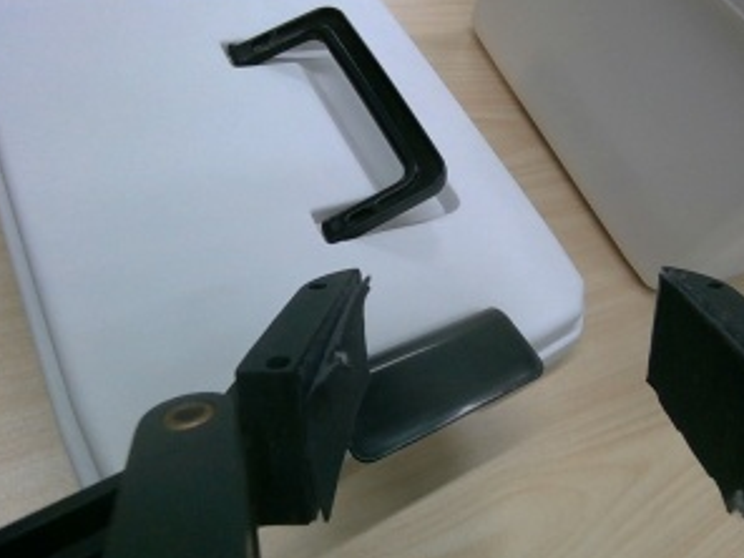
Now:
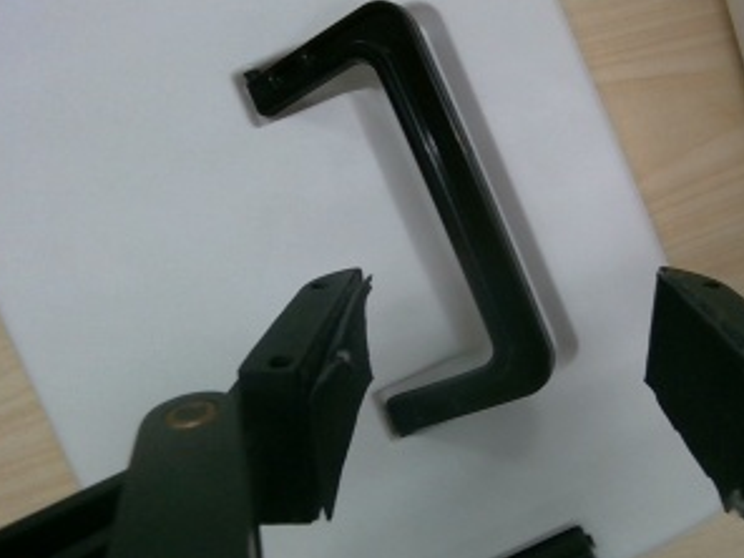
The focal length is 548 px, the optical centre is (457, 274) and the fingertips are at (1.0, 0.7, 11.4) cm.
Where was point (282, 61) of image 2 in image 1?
[257, 37]
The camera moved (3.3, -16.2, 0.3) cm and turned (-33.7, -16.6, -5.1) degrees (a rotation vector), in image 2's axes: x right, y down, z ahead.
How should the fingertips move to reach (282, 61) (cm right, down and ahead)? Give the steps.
Same point in image 1: (257, 37)
Lens distortion: small
Corrected for the turn = (257, 37) rotated by (33.7, 16.6, 5.1) degrees = (411, -541)
Parallax in y = -541 - 61 = -602 px
Pixels from centre = -541 - 274 = -815 px
Depth = (focal length * move down - pixels from centre * move ahead) / parallax = (548 * (-16.2) - (-815) * 0.3) / (-602) = (-8877.6 - (-244.5)) / (-602) = -8633.1 / (-602) = 14.3 cm
Right of the camera = (x - centre x) * depth / focal length = (282 - 457) * 14.3 / 548 = -4.6 cm
Down from the camera = (y - centre y) * depth / focal length = (61 - 274) * 14.3 / 548 = -5.6 cm
From the fingertips = (right, down, depth) - fingertips = (-4.6, -5.6, 14.3) - (1.0, 0.7, 11.4) = (-5.6, -6.3, 2.9) cm
Would the fingertips close on that exact spot? no
